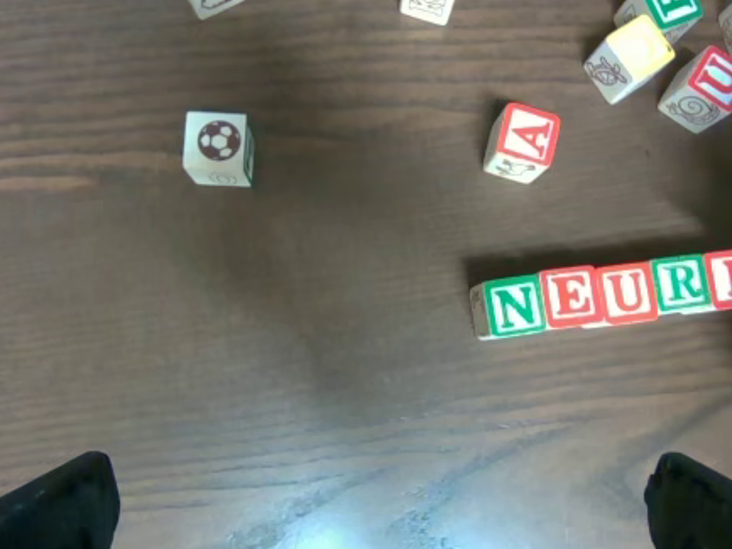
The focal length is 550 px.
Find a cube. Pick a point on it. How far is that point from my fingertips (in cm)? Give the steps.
Where the fingertips would meet: pixel (373, 484), depth ≈ 9.5 cm
Cube: pixel (217, 154), depth ≈ 27.3 cm
Forward = object depth - fingertip depth = 27.3 - 9.5 = 17.8 cm
Right of the fingertips ≈ -8.0 cm
Down from the fingertips ≈ -10.2 cm
Total distance = √(forward² + right² + down²) = √(17.8² + (-8.0)² + (-10.2)²) = 22.0 cm
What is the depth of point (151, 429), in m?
0.284
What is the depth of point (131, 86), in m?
0.305
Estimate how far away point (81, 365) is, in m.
0.286
